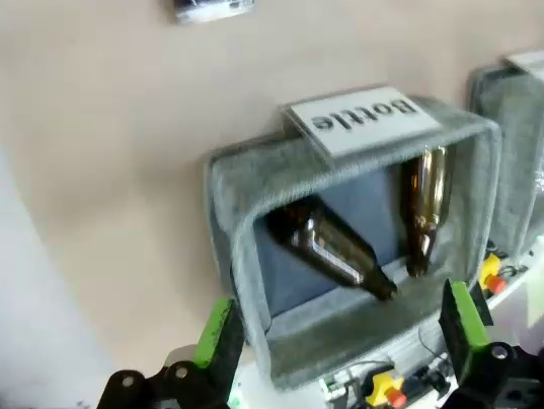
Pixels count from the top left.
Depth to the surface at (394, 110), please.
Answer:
0.301m from the camera.
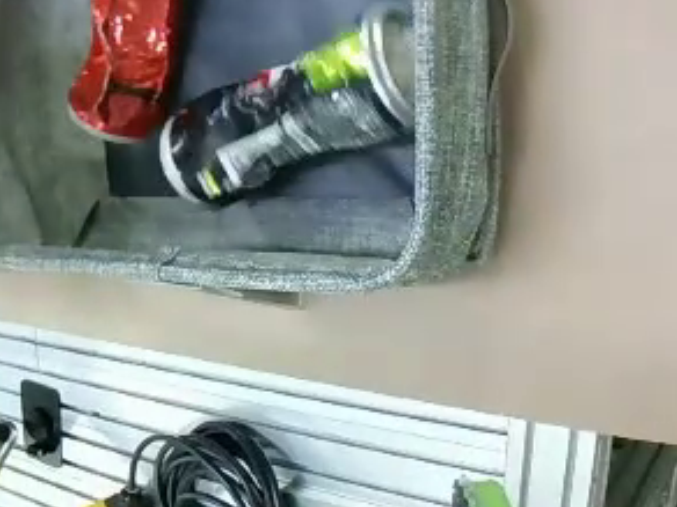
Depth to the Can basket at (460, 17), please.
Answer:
0.310m from the camera.
